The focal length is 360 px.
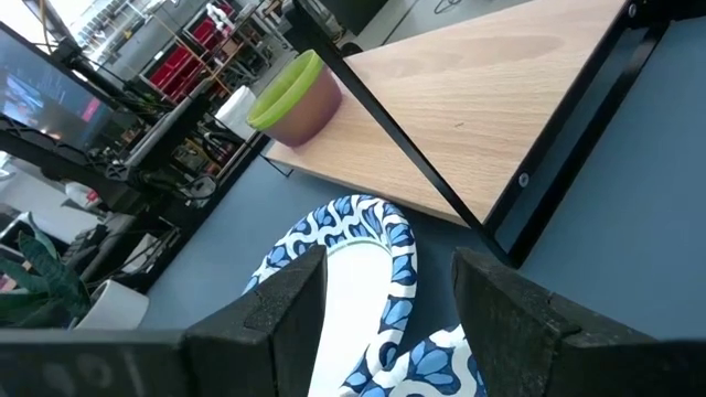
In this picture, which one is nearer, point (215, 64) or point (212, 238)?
point (212, 238)

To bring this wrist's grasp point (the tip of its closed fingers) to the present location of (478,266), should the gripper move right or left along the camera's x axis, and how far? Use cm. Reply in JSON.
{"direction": "right", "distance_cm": 1.9}

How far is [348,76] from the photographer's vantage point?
0.132m

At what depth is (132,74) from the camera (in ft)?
13.218

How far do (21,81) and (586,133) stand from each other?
1235 mm

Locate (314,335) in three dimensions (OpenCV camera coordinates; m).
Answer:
(-0.010, 0.033, 0.087)

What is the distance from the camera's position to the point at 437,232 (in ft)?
0.914

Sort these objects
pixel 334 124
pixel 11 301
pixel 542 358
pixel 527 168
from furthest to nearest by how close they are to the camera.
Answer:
pixel 11 301 → pixel 334 124 → pixel 527 168 → pixel 542 358

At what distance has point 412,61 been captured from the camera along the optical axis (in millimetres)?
383

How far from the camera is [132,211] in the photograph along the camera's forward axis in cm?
65.6

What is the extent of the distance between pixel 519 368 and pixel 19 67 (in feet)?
4.072

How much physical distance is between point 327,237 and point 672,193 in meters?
0.239

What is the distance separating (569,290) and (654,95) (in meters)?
0.144

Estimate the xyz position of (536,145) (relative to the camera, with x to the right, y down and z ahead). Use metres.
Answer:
(0.104, -0.032, 0.204)

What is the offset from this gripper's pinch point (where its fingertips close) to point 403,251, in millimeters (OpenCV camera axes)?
(18, 13, 109)

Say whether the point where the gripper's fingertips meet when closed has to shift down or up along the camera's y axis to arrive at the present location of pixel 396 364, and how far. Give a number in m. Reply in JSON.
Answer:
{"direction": "down", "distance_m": 0.063}

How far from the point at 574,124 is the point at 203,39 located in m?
4.673

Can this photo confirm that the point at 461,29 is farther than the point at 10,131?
No

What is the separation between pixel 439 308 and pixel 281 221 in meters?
0.287

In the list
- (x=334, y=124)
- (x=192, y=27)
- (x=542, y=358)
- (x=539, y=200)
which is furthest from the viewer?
(x=192, y=27)

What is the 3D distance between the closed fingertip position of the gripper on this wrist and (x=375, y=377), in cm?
9.8

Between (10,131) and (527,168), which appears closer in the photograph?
(527,168)

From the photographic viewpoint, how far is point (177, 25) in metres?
3.950

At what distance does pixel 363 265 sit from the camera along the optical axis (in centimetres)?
29.0

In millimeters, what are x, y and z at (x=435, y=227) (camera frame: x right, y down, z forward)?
(63, 22, 284)

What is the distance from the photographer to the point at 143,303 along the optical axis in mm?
616

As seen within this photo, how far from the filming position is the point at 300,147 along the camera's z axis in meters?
0.458
